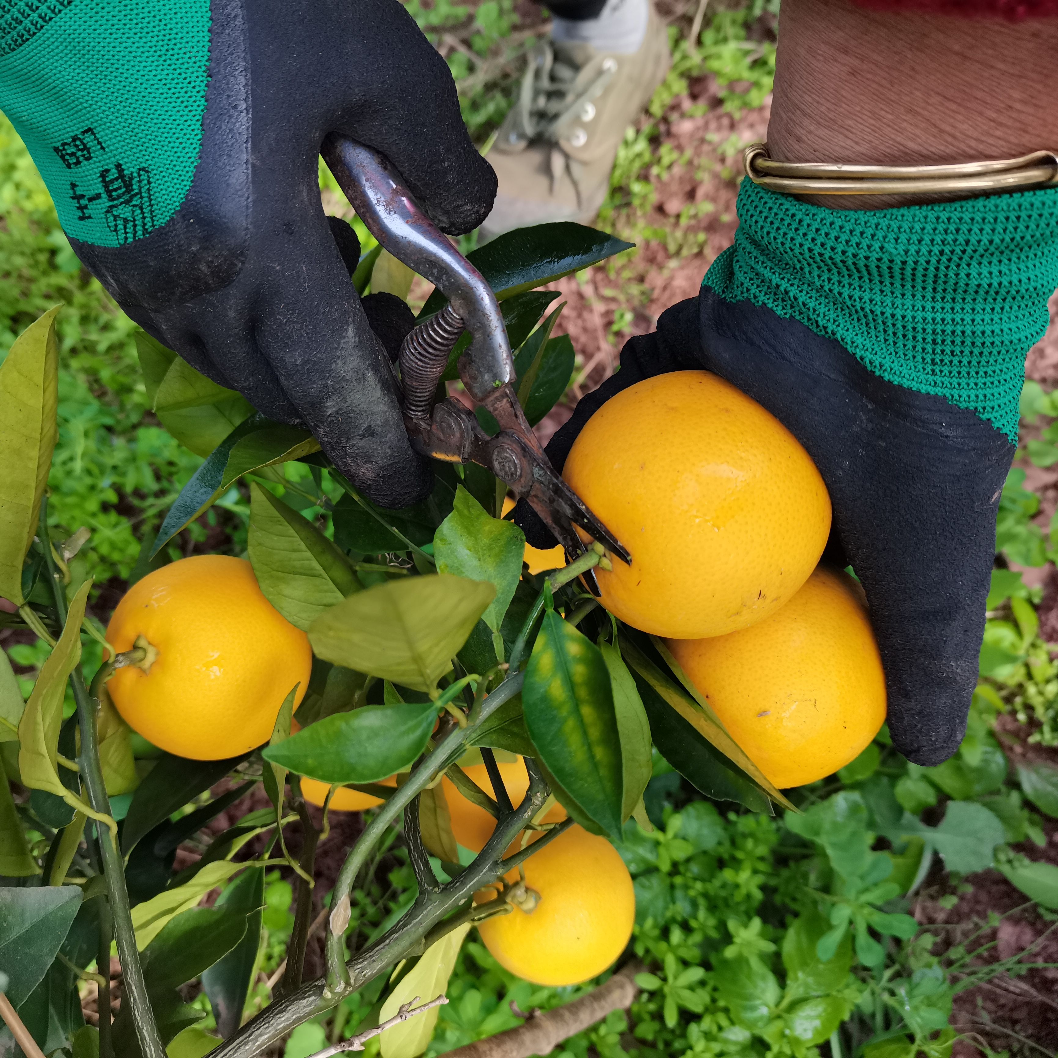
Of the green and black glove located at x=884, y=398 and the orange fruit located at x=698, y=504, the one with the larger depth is the green and black glove.
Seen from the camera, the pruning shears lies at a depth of 297 millimeters.
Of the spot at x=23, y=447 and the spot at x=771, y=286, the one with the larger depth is the spot at x=771, y=286.
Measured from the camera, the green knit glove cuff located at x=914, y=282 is 311 millimeters away.
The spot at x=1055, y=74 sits 297 millimeters from the camera.
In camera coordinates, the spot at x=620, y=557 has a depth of 283 millimeters.
